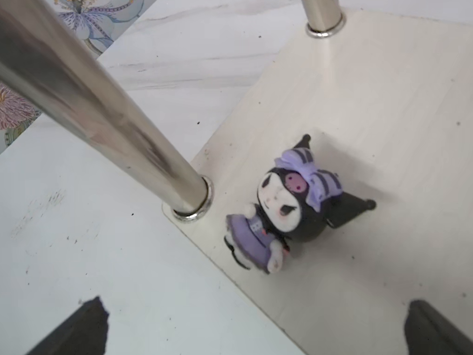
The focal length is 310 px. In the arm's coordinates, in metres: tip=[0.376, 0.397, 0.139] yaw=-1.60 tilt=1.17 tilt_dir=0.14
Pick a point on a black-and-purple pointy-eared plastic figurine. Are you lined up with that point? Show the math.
Black-and-purple pointy-eared plastic figurine: pixel (303, 203)
Where the gripper would land if lowered straight down: (297, 345)
Offset right in the image ≈ 0.016 m
Offset up in the image ≈ 0.046 m
Image right, in the arm's axes = (cos(yaw), sin(yaw)) = (cos(-1.60), sin(-1.60)) = (-0.029, -1.000)
Image up, in the arm's axes = (-sin(yaw), cos(yaw)) = (1.000, -0.029)
Move = offset right · image right + offset up · image up = 0.016 · (-0.029, -1.000) + 0.046 · (1.000, -0.029) = (0.046, -0.017) m
Goal = tip + move = (0.376, 0.397) + (0.046, -0.017) = (0.422, 0.380) m
Length of the move = √(0.046² + (-0.017)²) = 0.049 m
Lined up (within 0.02 m)? 0.049 ≥ 0.02, so no
